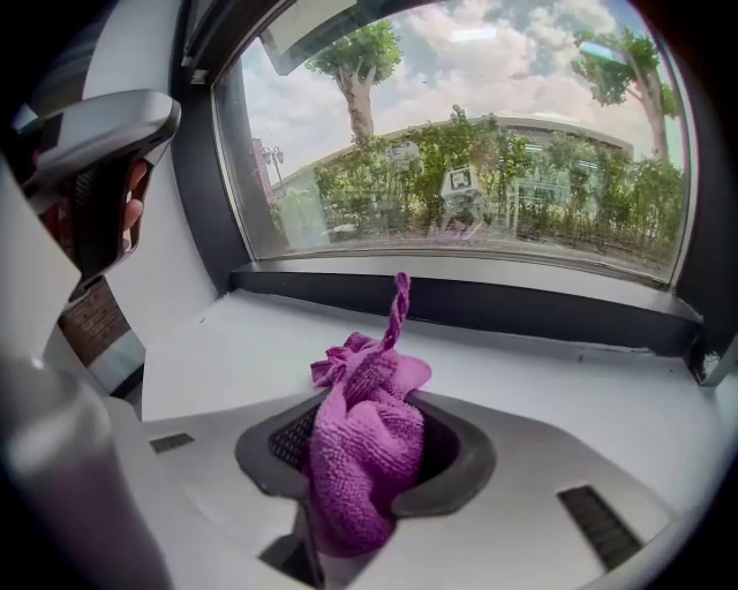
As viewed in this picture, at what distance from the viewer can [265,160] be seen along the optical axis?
0.27 m

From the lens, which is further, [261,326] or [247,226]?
[247,226]

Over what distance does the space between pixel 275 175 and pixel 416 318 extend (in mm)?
376

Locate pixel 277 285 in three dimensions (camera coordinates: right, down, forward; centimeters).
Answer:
(-16.7, -2.7, 29.2)

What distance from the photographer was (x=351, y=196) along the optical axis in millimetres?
240

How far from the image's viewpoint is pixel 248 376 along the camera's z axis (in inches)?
6.34

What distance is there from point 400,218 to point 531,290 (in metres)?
0.18

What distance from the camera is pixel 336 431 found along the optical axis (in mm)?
64

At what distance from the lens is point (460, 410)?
66mm

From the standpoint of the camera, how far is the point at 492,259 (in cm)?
16.4

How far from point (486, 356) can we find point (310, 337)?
0.601 ft

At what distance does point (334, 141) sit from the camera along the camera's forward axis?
0.20 meters

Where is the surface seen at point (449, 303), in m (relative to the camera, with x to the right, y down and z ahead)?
(0.074, 0.003, 0.154)

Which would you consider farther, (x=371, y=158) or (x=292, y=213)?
(x=292, y=213)

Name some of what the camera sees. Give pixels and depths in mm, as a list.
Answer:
- cloth (359,445): 61 mm
- bottom rail (496,305): 132 mm

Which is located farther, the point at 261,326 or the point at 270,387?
the point at 261,326

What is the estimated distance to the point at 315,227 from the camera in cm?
30.5
